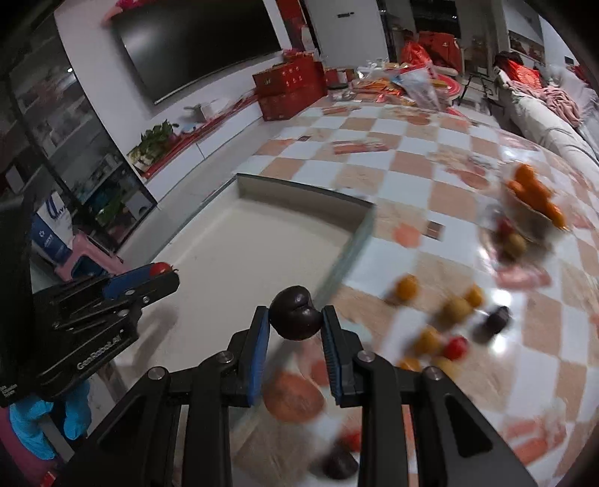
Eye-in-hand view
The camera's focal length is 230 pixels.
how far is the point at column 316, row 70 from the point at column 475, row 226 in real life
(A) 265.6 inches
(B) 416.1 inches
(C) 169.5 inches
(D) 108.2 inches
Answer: D
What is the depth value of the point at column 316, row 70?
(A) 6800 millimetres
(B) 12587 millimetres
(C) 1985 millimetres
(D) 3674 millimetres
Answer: C
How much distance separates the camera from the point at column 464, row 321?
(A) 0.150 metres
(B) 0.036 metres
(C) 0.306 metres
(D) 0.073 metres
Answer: A
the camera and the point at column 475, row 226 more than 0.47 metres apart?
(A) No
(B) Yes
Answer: A
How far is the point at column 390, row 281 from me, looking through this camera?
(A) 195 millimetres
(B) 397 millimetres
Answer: A
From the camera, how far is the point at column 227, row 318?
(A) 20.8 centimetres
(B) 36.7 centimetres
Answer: A
